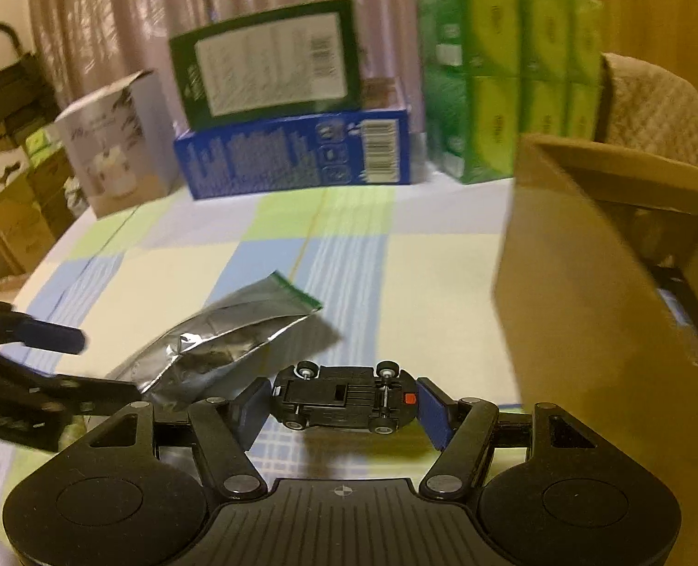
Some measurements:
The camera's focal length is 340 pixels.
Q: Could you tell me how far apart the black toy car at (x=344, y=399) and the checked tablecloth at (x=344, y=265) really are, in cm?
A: Around 17.3 centimeters.
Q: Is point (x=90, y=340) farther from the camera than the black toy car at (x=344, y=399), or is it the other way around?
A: Point (x=90, y=340).
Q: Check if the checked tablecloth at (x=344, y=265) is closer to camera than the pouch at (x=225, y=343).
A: Nope.
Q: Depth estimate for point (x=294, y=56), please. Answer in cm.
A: Around 29.2 centimeters.
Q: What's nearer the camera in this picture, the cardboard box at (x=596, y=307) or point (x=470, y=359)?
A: The cardboard box at (x=596, y=307).
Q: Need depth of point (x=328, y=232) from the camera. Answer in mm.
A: Around 329 millimeters.
